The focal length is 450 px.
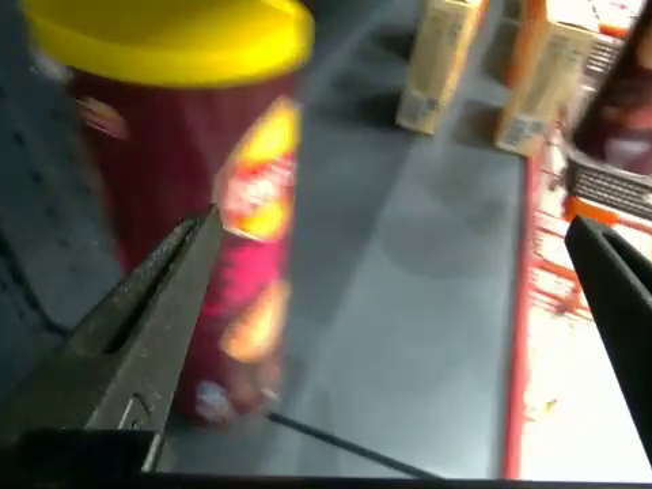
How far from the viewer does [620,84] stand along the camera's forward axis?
0.865 ft

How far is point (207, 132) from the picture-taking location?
114 mm

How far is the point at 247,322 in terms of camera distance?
7.00 inches

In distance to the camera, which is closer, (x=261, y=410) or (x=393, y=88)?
(x=261, y=410)

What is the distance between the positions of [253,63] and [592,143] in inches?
10.68

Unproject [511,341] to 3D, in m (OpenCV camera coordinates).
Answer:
(0.126, 0.066, 0.291)

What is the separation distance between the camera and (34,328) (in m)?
0.249

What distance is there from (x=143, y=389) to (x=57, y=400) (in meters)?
0.016

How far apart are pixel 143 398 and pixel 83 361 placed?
13mm

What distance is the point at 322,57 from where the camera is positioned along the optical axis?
56.3 centimetres

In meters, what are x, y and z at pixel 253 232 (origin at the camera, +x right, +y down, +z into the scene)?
(-0.023, -0.004, 0.145)

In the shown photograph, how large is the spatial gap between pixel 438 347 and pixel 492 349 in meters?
0.038

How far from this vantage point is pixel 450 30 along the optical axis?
0.409 metres

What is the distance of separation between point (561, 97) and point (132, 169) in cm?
43.6

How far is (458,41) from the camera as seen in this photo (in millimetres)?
412

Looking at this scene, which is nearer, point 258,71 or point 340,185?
point 258,71

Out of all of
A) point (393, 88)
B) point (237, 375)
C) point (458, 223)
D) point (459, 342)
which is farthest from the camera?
point (393, 88)

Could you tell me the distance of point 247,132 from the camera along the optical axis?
0.119 m

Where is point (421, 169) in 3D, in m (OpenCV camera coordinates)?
(0.093, -0.074, 0.429)

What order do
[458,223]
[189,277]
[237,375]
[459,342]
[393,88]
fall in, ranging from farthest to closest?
1. [393,88]
2. [458,223]
3. [459,342]
4. [237,375]
5. [189,277]

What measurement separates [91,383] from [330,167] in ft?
1.134

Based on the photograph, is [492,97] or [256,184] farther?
[492,97]

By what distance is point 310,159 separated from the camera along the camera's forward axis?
1.331 feet
